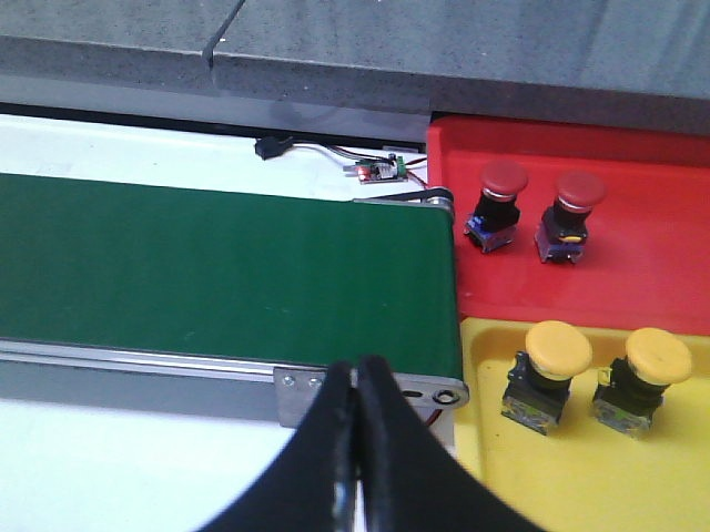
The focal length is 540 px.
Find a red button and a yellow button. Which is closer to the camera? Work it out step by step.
Red button: pixel (504, 177), depth ~ 42.6 cm
Yellow button: pixel (661, 360), depth ~ 31.9 cm
Depths: 31.9 < 42.6
Answer: yellow button
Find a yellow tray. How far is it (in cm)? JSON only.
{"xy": [582, 477], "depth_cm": 34.4}
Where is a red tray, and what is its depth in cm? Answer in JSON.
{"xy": [641, 274], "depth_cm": 45.9}
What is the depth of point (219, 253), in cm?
37.5
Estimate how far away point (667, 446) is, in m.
0.359
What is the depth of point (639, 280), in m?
0.454
